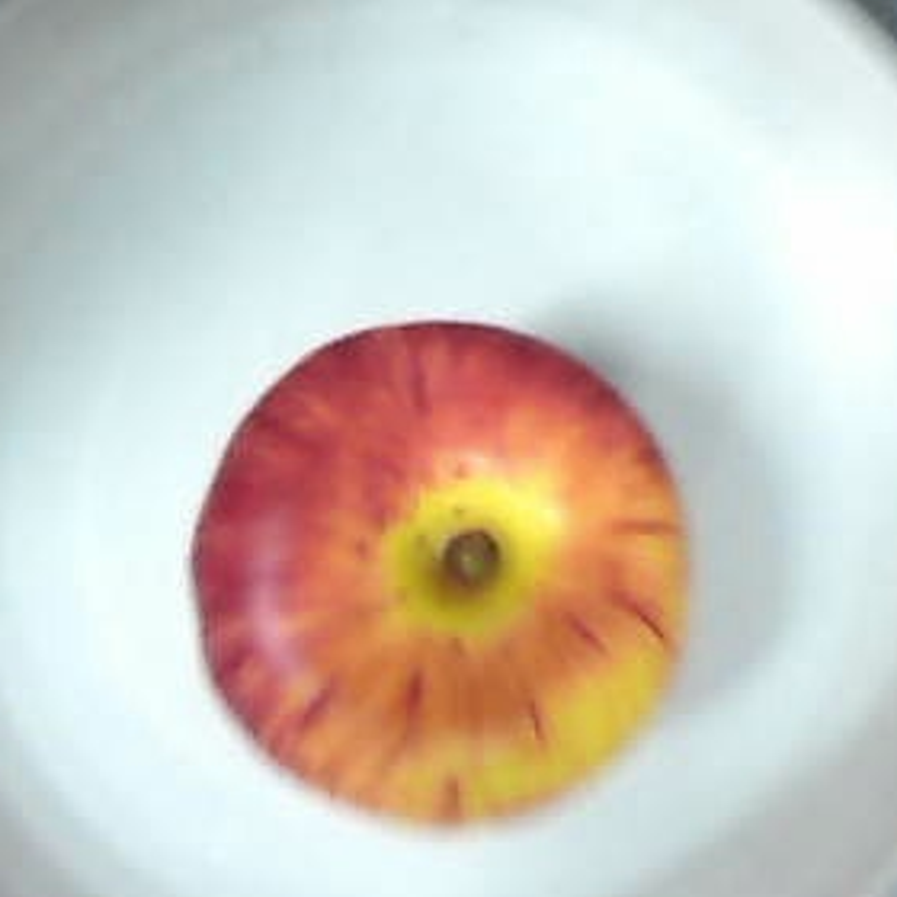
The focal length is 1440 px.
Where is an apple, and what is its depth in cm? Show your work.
Position in the image: (443, 562)
Endpoints: (438, 321), (438, 821)
Span in the image = 821 - 321 = 500 px
Real span ≈ 6.4 cm
Distance = focal length × real span / span in the image = 1440 × 6.4 / 500 = 18.4 cm
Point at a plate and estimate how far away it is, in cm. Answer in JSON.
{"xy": [344, 88], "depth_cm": 24.6}
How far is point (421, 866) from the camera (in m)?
0.238
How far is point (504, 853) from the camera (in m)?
0.238
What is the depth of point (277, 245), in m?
0.248
